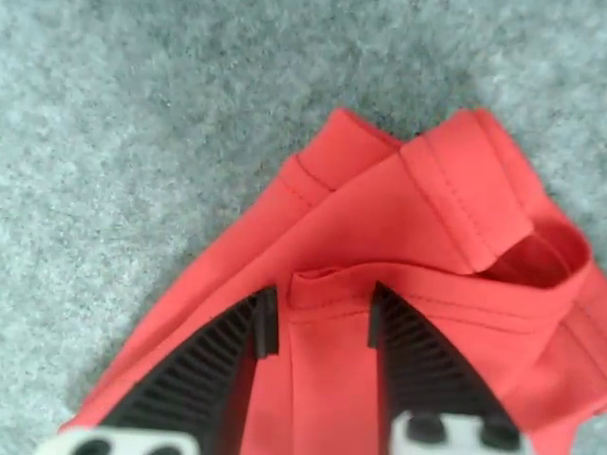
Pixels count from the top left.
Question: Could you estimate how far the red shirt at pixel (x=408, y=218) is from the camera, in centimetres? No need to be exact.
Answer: I'd estimate 12 cm.

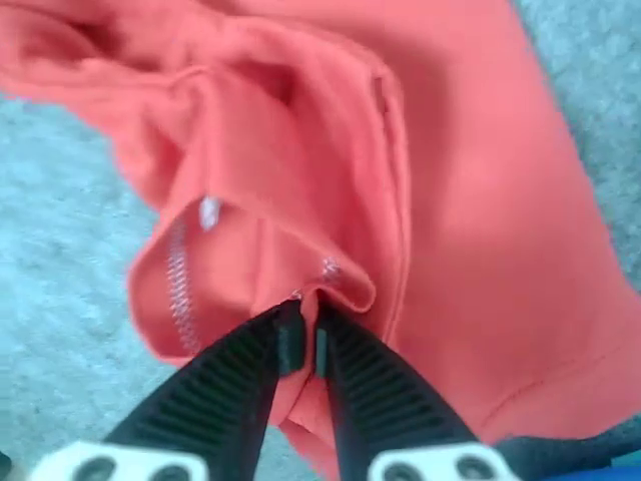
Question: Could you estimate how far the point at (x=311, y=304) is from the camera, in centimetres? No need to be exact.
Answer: I'd estimate 13 cm.

